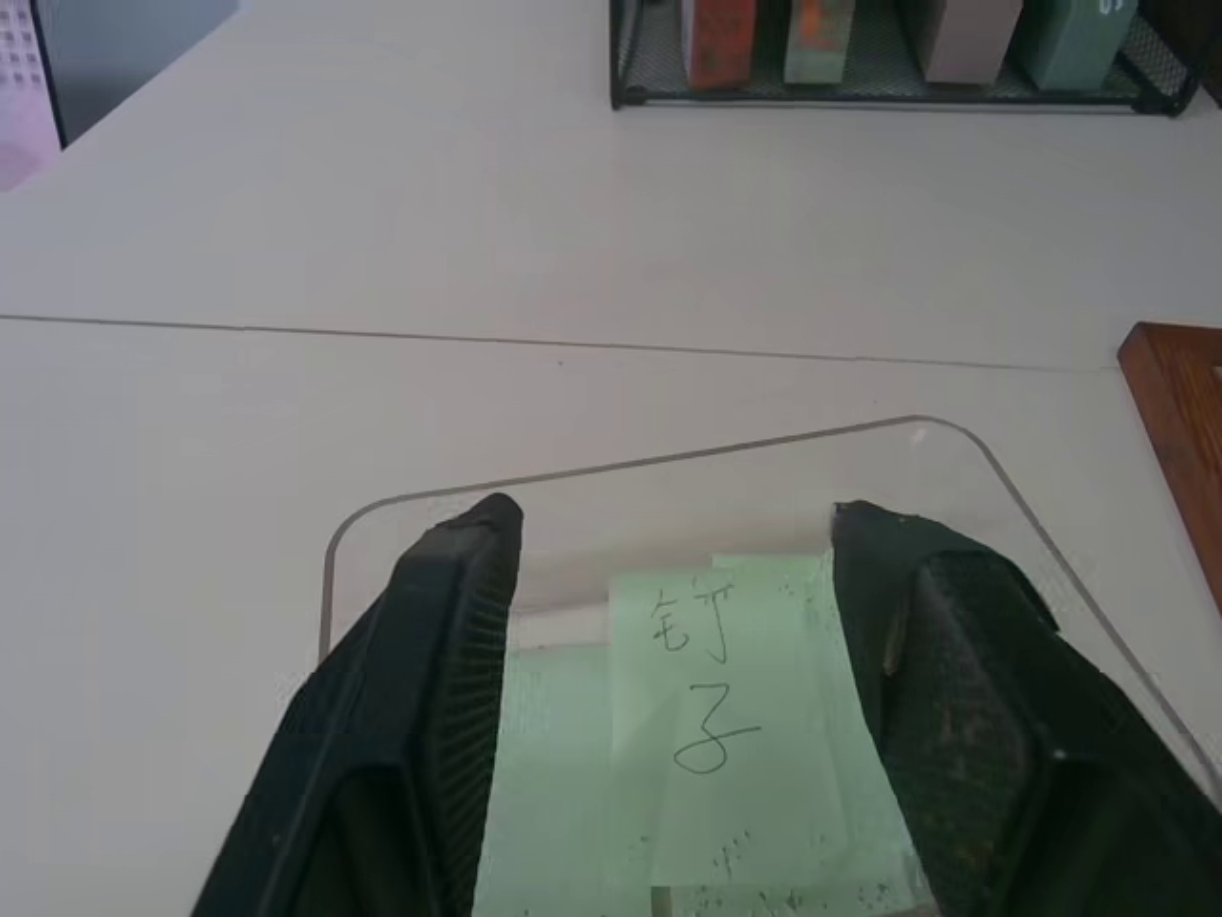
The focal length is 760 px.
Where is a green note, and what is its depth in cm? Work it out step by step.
Pixel: (728, 801)
Opposite edges: (613, 728), (823, 723)
Size in pixels = √((823 − 613)² + (728 − 723)²) = 210 px
Real size ≈ 5.1 cm
Distance from the camera = focal length × real size ÷ size in pixels = 760 × 5.1 ÷ 210 = 18.5 cm
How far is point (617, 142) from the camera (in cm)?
41.4
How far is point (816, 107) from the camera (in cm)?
42.9
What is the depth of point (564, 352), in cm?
29.3
